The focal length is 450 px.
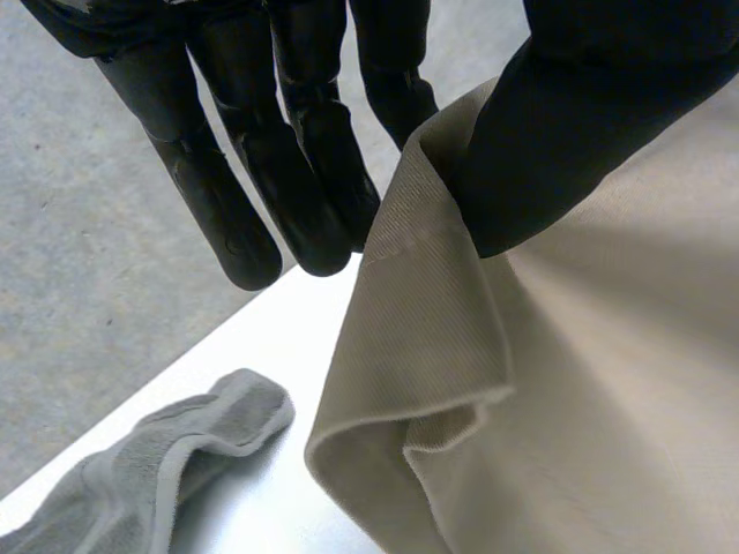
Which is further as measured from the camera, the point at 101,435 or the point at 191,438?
the point at 101,435

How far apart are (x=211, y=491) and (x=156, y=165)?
43.3 centimetres

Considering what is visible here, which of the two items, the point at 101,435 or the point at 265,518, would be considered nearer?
the point at 265,518

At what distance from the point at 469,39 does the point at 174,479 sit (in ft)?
2.956

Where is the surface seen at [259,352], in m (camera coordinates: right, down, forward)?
(-0.134, 0.086, 0.545)

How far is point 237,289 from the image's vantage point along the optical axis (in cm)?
69.3

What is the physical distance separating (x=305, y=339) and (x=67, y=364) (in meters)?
0.326

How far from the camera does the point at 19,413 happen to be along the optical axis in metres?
0.558

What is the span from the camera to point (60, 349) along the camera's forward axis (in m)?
0.573

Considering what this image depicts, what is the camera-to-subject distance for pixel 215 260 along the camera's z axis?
667 millimetres

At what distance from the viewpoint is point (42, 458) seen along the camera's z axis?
1.892 feet

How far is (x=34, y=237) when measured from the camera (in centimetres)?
54.2

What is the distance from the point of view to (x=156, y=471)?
0.297 m

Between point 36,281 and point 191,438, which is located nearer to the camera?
point 191,438

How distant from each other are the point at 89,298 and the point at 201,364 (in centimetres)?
16.6

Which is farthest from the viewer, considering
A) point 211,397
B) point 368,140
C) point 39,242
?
point 368,140

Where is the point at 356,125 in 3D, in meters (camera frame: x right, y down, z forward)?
(-0.024, -0.265, 0.769)

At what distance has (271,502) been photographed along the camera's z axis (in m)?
0.337

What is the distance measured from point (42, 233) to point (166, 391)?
9.67 inches

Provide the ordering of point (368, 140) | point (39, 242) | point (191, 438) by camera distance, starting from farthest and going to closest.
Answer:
1. point (368, 140)
2. point (39, 242)
3. point (191, 438)

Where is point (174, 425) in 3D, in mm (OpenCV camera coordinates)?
(-157, 116, 362)

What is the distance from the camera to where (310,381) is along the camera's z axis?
1.447 ft

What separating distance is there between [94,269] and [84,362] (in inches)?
4.90
